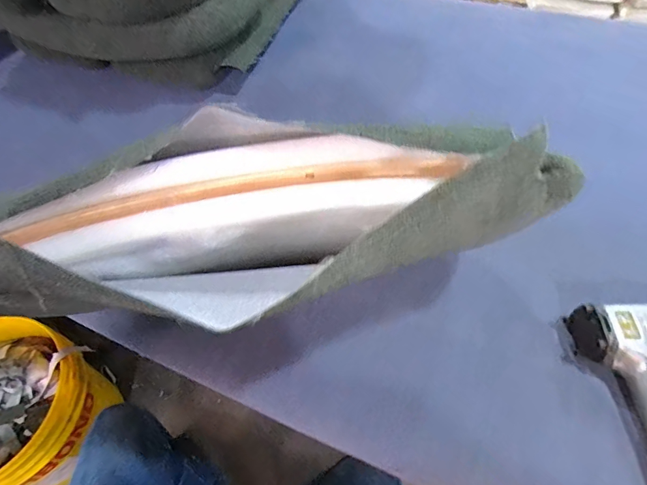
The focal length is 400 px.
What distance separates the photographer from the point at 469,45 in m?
0.65

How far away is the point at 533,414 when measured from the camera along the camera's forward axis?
0.36 metres

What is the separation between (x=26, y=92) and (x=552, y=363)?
2.877 feet

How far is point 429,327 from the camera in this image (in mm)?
401

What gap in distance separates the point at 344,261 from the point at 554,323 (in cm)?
29.5

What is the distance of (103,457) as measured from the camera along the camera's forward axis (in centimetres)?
56.4

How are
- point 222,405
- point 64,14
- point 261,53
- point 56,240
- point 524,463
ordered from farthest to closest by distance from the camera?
point 222,405
point 261,53
point 64,14
point 524,463
point 56,240

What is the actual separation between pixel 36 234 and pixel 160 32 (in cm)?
35.7

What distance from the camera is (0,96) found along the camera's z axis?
610 millimetres

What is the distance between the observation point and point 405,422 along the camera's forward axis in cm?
36.9

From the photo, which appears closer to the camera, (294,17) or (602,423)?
(602,423)

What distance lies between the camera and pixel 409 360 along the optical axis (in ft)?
1.27

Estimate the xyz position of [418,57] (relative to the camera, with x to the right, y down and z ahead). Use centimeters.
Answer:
(14.8, -29.3, 64.4)

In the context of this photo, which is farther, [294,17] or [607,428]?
[294,17]

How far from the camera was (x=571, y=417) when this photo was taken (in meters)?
0.36

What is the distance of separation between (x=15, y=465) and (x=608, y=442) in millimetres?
873

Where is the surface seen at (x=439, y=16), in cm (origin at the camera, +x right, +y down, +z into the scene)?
(19.0, -37.3, 67.4)

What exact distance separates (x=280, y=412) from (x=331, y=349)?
3.07 inches

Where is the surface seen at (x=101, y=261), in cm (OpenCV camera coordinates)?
(-14.0, 1.2, 23.9)

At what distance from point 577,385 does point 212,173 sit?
36.2 cm

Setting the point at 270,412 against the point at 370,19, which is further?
the point at 370,19

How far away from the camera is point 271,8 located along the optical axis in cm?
61.0

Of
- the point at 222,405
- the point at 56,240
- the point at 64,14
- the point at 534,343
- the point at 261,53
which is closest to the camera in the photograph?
the point at 56,240
